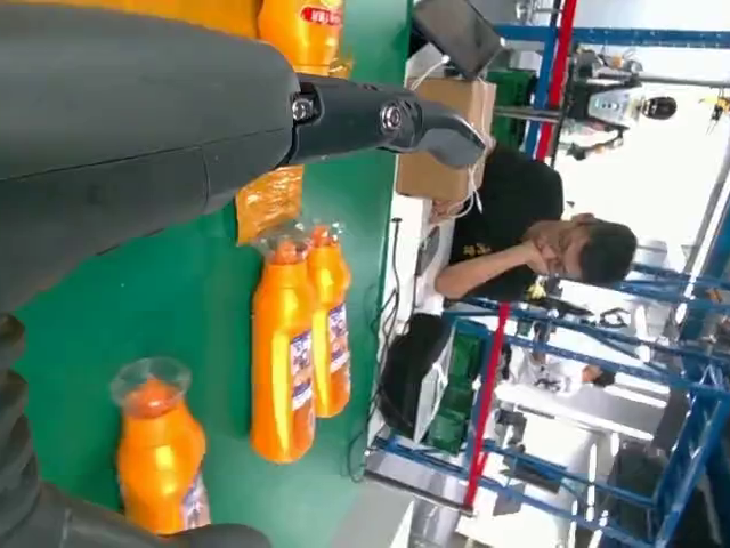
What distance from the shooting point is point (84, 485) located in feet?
1.28

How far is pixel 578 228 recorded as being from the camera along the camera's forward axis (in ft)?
3.89

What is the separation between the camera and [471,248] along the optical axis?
1315 millimetres

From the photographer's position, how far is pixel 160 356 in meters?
0.41

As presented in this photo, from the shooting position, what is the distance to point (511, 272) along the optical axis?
1280mm

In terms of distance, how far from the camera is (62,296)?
1.110ft

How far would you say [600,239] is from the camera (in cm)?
114.8
